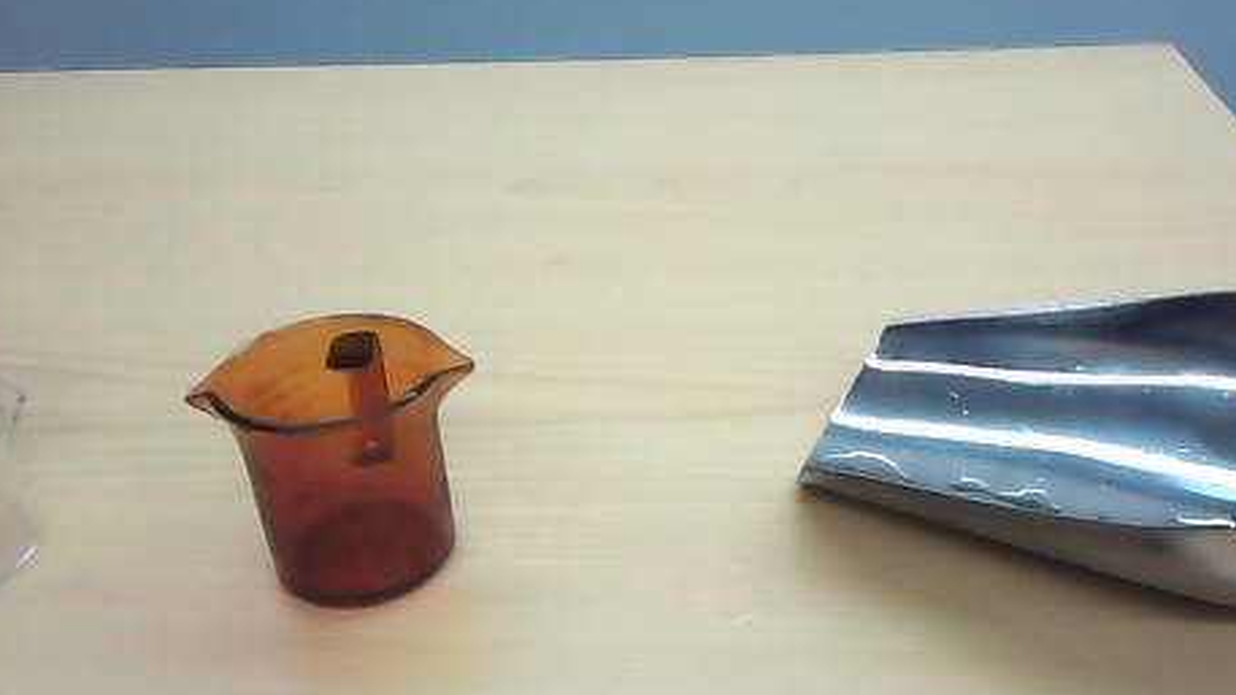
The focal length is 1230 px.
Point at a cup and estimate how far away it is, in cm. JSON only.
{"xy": [344, 458], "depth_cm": 30.5}
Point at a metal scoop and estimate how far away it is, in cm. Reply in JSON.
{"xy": [1153, 439], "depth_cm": 34.7}
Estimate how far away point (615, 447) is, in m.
0.39
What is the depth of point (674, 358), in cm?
43.6
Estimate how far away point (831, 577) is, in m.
0.33
